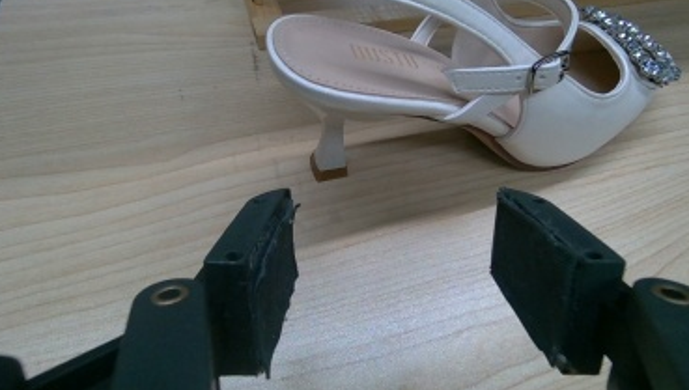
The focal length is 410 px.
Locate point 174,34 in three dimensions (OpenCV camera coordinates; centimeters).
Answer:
(-10.7, -10.1, 25.7)

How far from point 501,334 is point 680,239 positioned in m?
0.106

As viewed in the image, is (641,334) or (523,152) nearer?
(641,334)

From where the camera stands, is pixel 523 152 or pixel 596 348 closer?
pixel 596 348

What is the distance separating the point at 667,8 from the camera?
1.025ft

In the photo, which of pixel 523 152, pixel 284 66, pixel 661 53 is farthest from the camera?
pixel 661 53

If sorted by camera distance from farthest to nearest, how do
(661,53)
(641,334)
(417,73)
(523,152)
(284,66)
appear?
1. (661,53)
2. (523,152)
3. (417,73)
4. (284,66)
5. (641,334)

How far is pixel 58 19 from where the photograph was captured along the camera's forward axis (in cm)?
26.0

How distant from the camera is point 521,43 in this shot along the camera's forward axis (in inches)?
5.87

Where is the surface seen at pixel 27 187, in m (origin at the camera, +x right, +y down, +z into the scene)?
(-0.143, -0.003, 0.184)

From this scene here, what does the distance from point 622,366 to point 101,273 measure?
17.2 centimetres

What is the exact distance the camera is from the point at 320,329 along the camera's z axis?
0.500ft

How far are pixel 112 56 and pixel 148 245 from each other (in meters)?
0.136

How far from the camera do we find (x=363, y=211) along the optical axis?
0.606 ft

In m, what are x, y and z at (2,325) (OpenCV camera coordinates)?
(-0.123, 0.047, 0.148)

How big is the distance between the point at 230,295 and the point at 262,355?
1.4 cm

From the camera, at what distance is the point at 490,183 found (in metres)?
0.198

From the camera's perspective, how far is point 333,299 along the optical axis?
160 millimetres

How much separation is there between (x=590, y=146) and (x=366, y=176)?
109 mm

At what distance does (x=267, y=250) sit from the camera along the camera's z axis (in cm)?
8.1

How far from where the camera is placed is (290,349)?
5.81 inches

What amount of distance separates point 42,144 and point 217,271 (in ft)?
0.598

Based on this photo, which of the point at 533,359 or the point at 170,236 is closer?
the point at 533,359
